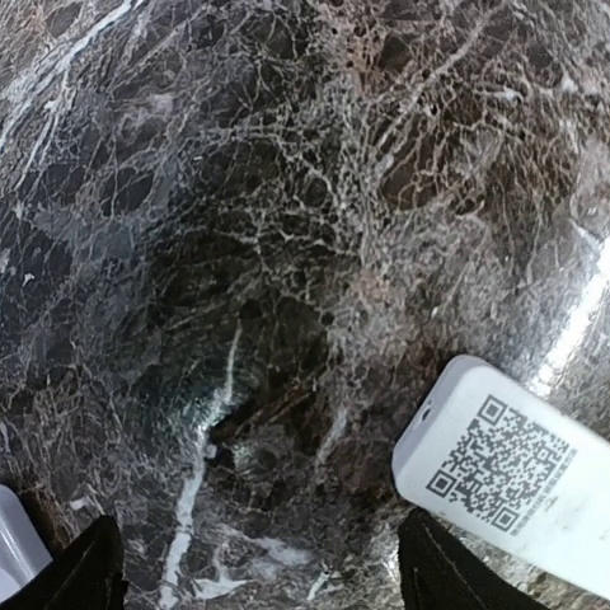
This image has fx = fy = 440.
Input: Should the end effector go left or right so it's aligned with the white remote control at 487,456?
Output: Right.
